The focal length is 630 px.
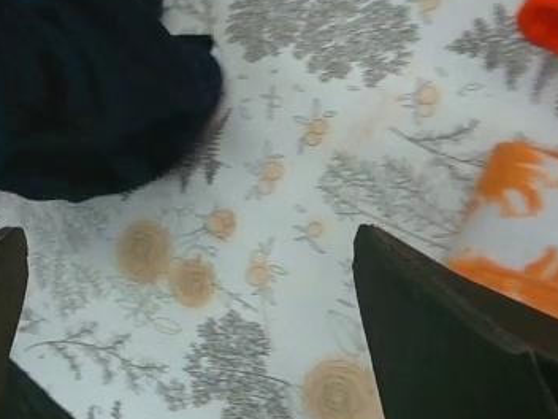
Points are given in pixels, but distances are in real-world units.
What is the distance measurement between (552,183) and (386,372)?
17.8 cm

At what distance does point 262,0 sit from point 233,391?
0.234 m

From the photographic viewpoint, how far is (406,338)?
0.118 metres

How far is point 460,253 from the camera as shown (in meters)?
0.293

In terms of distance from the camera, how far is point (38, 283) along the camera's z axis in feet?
1.369

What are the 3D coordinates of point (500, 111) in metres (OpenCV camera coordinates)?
(0.110, -0.049, 0.325)

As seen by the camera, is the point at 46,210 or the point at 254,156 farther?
the point at 46,210

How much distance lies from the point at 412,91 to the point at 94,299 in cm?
23.4

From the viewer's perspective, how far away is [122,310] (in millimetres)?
389

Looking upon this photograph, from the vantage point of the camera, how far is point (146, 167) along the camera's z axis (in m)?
0.358

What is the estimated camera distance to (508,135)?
12.70 inches

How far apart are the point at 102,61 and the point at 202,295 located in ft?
0.516

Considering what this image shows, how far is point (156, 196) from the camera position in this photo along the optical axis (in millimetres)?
392

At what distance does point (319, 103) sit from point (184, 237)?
0.373ft

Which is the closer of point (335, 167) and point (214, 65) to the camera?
point (335, 167)

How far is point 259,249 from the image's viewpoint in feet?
1.188

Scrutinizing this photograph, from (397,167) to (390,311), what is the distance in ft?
0.723

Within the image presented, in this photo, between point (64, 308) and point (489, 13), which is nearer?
point (489, 13)

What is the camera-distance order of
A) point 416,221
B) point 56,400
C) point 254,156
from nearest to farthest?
point 416,221 → point 254,156 → point 56,400

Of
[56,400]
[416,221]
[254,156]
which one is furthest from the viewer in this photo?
[56,400]

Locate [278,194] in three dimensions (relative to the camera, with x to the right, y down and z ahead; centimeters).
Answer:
(-0.1, -0.9, 36.3)

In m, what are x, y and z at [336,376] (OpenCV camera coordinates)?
(0.029, 0.086, 0.336)

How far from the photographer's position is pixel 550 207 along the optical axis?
0.276 meters
